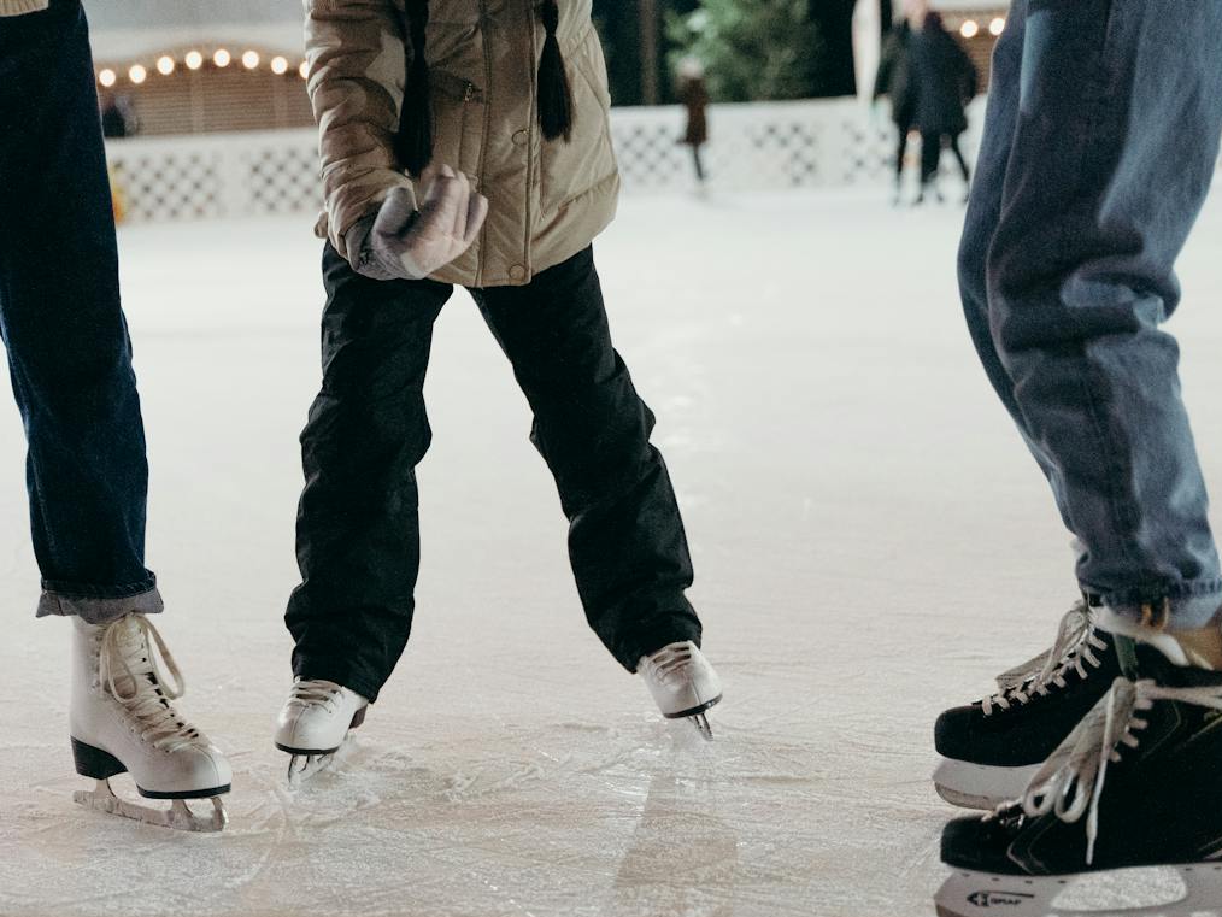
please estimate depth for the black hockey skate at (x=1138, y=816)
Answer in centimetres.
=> I'd say 245.3 centimetres.
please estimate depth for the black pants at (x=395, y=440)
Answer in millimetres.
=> Its depth is about 3090 millimetres.
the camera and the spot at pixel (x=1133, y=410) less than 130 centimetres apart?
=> no
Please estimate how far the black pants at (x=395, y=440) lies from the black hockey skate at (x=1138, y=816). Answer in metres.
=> Roughly 0.985 metres.
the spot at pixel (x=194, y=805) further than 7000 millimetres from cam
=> no
